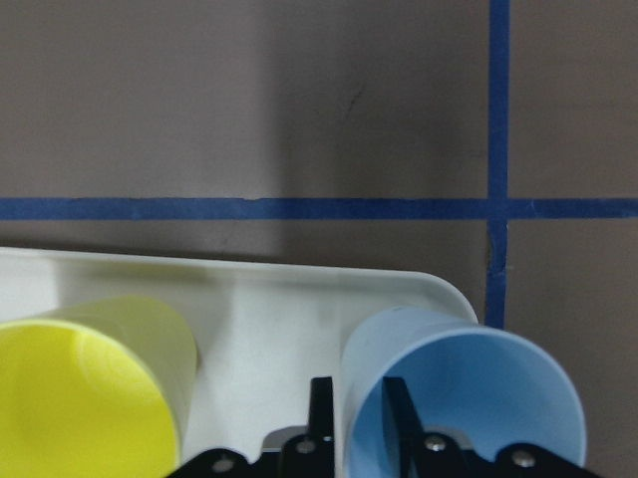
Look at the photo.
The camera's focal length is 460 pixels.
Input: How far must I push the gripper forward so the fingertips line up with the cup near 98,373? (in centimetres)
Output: about 4.1cm
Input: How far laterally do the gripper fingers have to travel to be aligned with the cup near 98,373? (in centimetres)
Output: 11.1cm left
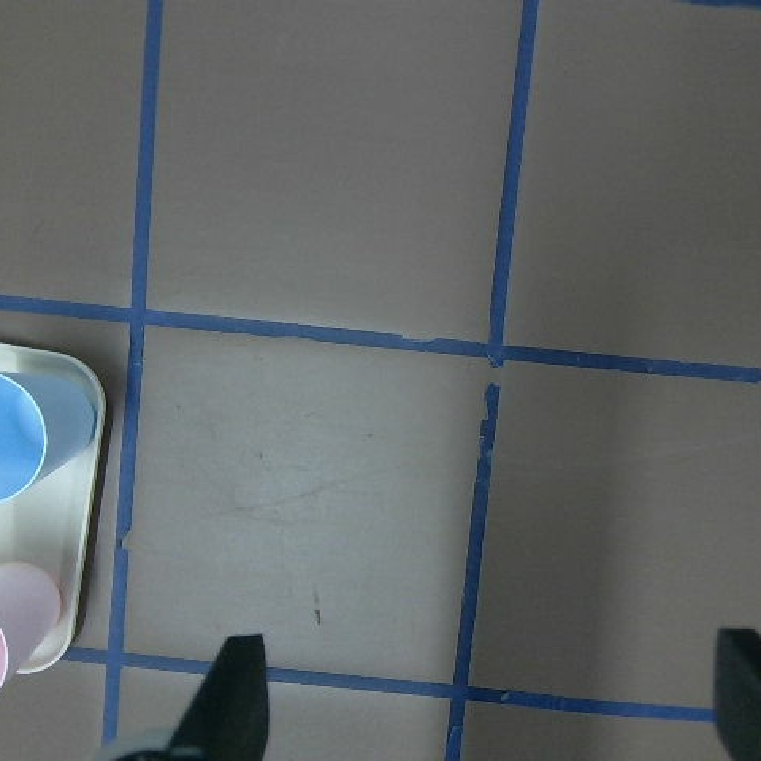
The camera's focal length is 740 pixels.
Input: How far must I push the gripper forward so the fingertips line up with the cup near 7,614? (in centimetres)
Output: about 26.7cm
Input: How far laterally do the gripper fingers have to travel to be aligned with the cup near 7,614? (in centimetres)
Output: 26.8cm left
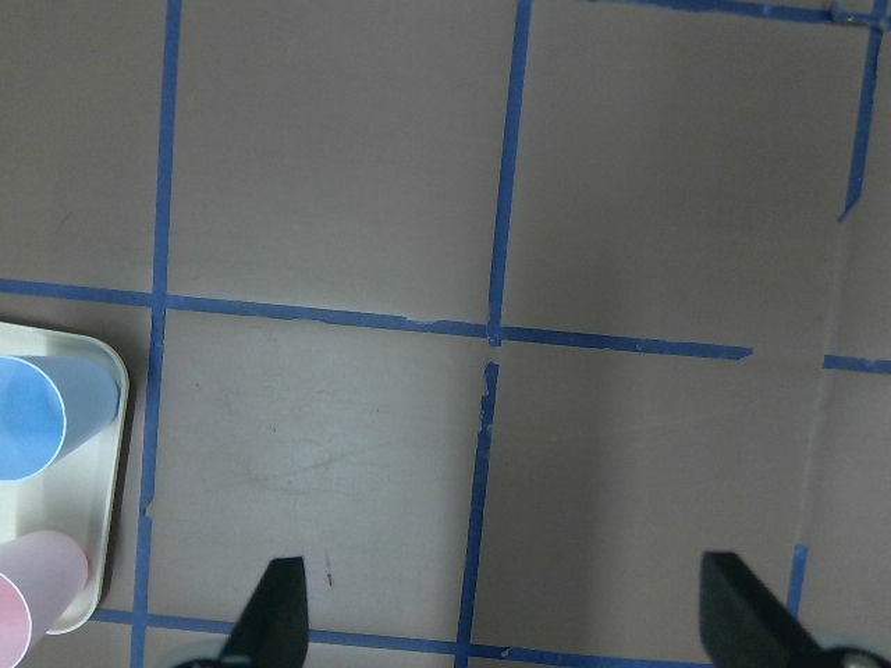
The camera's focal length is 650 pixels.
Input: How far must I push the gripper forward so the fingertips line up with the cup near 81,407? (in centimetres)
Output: about 24.2cm
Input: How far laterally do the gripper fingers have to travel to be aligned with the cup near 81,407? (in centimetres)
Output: 24.5cm left
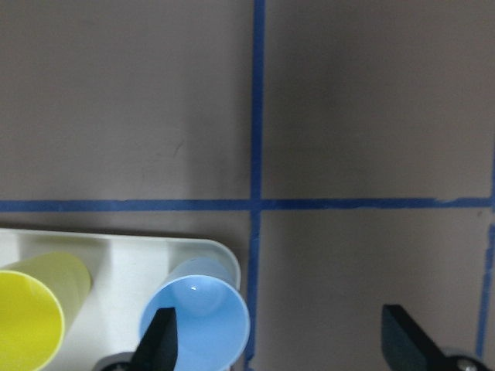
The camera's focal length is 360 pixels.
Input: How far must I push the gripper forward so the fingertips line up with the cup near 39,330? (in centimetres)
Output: about 10.8cm
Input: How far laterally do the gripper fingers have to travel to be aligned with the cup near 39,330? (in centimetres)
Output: 17.6cm left
